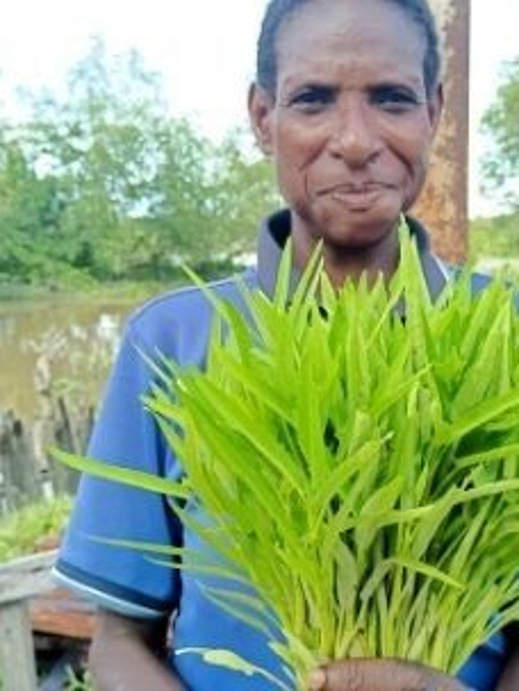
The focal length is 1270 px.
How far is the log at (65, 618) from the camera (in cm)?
380.1
